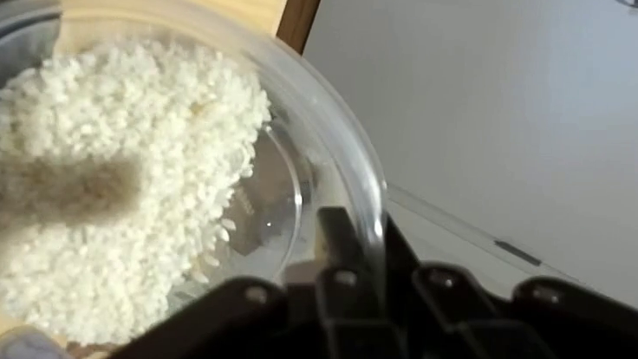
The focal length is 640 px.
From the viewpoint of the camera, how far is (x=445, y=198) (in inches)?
83.63

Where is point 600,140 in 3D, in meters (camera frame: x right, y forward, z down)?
(0.761, 1.862, -0.106)

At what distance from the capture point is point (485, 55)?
197.5cm

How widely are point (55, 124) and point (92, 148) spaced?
1.2 centimetres

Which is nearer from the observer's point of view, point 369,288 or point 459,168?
point 369,288

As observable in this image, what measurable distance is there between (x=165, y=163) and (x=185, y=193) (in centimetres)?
1.1

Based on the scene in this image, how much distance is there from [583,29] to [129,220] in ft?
6.102

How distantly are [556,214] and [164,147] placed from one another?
6.314 feet

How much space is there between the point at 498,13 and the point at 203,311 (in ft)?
6.455

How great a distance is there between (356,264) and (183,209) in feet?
0.240

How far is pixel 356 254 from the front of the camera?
141 mm

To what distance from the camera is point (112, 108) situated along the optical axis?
0.175 metres

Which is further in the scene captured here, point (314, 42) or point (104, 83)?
point (314, 42)

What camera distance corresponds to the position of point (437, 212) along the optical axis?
2.148m

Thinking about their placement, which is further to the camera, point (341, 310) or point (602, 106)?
point (602, 106)

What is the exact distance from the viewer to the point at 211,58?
0.175 metres

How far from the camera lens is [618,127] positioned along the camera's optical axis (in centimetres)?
183.3

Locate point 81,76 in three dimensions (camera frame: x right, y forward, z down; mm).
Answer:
(-66, 171, -29)

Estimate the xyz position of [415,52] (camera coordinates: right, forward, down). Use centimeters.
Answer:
(30.1, 208.8, -40.6)

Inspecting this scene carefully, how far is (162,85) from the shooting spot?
176 mm

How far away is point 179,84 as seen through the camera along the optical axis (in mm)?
177

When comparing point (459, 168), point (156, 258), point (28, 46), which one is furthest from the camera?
point (459, 168)

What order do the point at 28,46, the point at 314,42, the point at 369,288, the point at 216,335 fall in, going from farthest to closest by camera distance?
1. the point at 314,42
2. the point at 28,46
3. the point at 369,288
4. the point at 216,335
